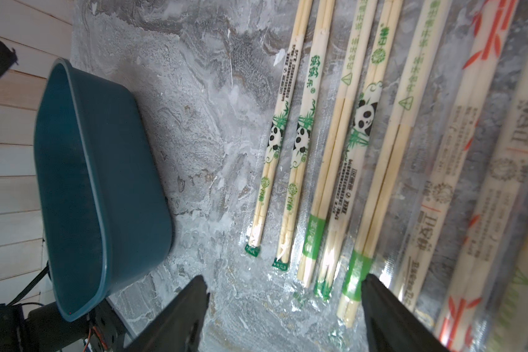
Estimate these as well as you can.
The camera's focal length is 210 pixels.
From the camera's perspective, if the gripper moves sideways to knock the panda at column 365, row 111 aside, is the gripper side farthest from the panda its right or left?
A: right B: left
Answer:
B
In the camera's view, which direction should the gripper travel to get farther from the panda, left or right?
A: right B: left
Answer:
B
